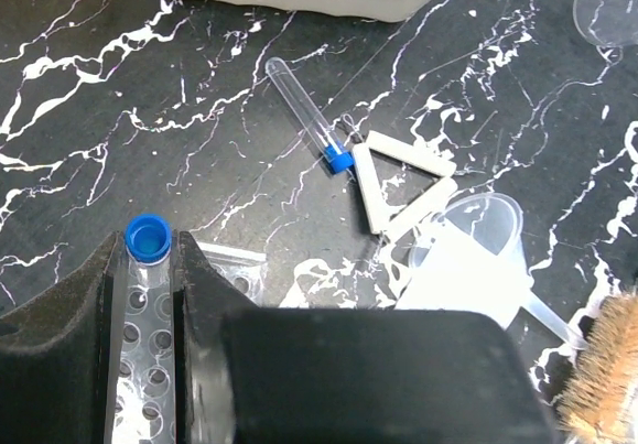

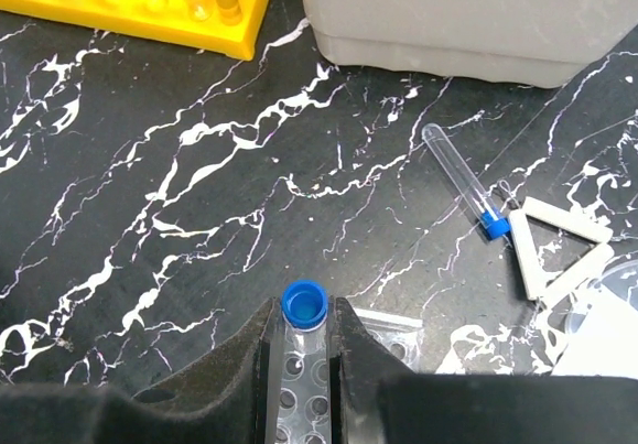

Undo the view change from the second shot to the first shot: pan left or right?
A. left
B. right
A

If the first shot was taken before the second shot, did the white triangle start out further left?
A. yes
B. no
A

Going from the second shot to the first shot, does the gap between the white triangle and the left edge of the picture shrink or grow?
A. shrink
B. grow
A

